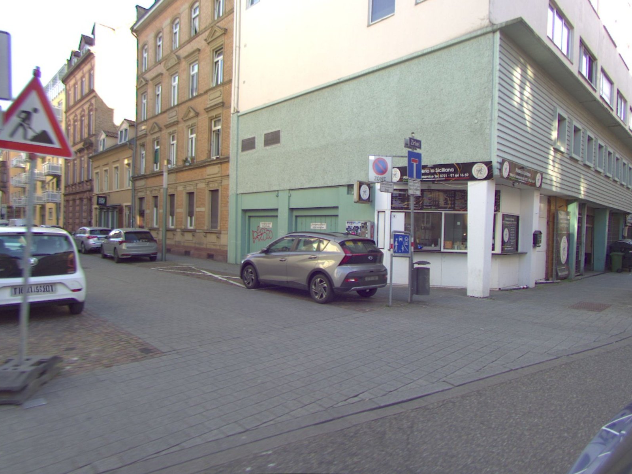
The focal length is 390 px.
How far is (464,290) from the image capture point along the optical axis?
34.6 ft

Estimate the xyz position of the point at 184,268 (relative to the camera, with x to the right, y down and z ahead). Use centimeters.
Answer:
(-499, 113, 1468)

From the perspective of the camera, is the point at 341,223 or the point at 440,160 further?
the point at 341,223

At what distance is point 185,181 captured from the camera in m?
20.5

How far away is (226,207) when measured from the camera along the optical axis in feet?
58.4

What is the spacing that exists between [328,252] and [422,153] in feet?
10.3

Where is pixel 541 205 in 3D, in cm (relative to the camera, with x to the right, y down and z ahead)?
(765, -103, 1368)

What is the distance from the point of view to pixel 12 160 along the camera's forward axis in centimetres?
5468

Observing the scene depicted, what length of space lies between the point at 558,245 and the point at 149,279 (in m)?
13.9

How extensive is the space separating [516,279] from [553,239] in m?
3.47

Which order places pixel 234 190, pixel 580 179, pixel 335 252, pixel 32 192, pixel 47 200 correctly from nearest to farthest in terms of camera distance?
pixel 335 252
pixel 580 179
pixel 234 190
pixel 47 200
pixel 32 192

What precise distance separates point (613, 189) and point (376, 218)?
13.6 m

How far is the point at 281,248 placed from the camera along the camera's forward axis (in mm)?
9710

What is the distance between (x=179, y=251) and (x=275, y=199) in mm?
8273

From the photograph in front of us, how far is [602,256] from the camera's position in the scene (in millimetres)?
19916

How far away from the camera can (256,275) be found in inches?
394

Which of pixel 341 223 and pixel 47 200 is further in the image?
pixel 47 200

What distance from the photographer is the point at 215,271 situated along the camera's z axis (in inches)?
535

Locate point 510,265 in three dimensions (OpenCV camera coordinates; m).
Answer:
(5.73, 0.81, 11.84)

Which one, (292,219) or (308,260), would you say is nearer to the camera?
(308,260)

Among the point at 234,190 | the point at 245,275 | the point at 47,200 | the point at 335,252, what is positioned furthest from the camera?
the point at 47,200

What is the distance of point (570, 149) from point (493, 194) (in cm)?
595

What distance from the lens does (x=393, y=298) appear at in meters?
9.09
